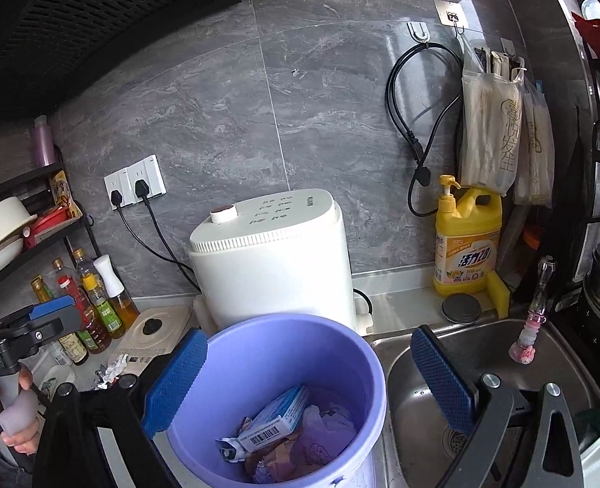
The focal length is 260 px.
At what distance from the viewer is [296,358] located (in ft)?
0.902

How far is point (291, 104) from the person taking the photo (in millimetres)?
401

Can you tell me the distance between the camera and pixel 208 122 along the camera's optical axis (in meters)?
0.419

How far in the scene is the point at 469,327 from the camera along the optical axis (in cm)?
37.0

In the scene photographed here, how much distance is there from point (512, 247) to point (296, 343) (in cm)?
48.8

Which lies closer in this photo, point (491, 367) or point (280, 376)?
point (280, 376)

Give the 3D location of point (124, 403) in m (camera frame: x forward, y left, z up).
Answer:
(0.053, 0.054, -0.048)

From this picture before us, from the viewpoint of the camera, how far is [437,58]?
12.99 inches

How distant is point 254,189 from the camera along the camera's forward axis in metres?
0.469

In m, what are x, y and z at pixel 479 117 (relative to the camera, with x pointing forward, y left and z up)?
(0.315, -0.299, 0.217)

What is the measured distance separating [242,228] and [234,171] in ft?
0.706

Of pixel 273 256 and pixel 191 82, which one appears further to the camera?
pixel 191 82

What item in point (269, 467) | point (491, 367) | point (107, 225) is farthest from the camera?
point (107, 225)

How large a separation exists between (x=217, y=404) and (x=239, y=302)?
0.121 m

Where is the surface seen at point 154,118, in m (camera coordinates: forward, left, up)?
(0.416, 0.295, 0.256)

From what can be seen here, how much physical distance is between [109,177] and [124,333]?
15.74 inches

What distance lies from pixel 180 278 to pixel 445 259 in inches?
22.48

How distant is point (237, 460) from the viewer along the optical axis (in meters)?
0.195

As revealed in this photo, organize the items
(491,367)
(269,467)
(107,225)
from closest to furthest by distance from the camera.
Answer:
(269,467), (491,367), (107,225)

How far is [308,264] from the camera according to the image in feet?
0.874

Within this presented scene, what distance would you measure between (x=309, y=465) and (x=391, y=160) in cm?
46.7

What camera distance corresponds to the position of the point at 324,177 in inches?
17.74
